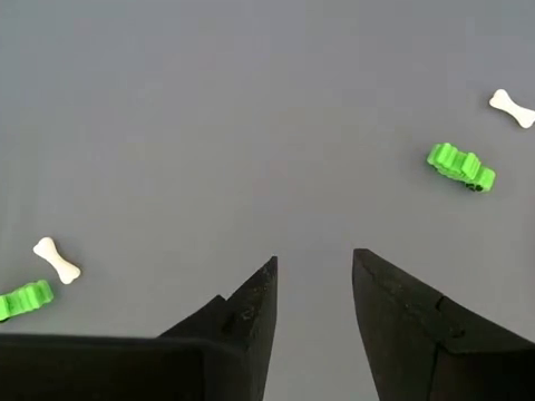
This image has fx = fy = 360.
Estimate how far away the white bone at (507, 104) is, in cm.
19.1
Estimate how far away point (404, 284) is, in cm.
8.0
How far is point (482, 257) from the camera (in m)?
0.186
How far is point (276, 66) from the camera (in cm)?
18.6
